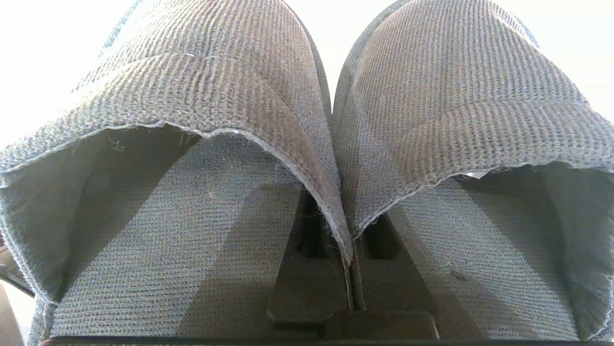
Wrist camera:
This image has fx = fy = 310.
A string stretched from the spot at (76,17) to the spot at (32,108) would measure 141 mm.
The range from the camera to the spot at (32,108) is 411 mm.
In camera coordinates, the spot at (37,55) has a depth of 388 mm.
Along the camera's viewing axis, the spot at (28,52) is 386 mm out.
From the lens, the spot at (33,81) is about 400 mm away.
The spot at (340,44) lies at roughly 374 mm from the camera.
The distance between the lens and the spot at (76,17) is 372 mm.
